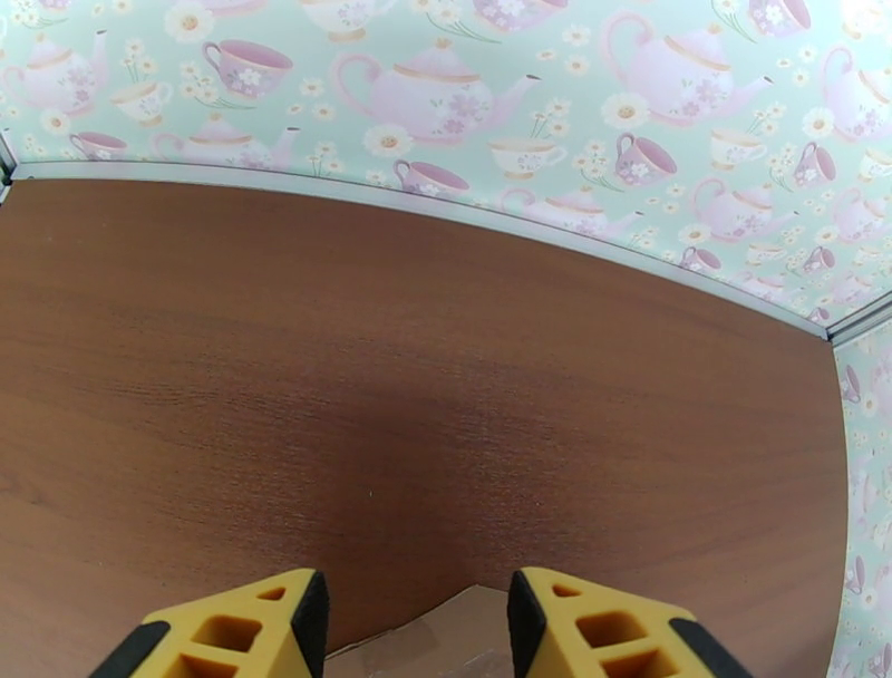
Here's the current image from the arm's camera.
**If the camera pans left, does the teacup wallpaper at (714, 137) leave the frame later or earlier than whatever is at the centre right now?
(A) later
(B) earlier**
B

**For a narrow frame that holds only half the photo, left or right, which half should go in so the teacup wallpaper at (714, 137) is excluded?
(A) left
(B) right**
A

